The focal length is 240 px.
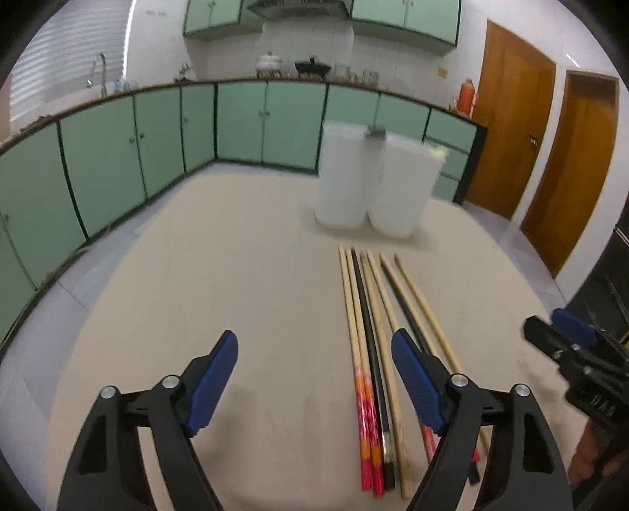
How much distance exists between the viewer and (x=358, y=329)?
0.193m

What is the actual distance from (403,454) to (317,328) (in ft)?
0.390

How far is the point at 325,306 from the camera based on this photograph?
8.22 inches

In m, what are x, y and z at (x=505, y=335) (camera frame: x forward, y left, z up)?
(0.198, -0.214, -0.076)

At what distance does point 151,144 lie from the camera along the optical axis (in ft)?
3.541

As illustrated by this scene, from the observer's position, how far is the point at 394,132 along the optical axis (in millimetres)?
1433

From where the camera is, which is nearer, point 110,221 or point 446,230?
point 446,230

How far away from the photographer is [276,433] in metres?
0.123

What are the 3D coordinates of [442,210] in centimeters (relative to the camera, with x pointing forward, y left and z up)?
(41.1, -24.7, 11.0)

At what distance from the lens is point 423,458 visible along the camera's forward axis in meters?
0.111

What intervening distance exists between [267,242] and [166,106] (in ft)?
5.132

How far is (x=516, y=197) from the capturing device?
181.6 centimetres

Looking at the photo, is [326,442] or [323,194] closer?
[326,442]

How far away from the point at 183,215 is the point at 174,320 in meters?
0.175

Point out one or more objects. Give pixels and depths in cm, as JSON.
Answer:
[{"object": "beige table", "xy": [236, 275], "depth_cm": 22.2}]

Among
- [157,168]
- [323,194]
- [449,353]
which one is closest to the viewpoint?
[449,353]

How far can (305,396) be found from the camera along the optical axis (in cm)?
14.6

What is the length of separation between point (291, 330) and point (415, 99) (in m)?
1.734
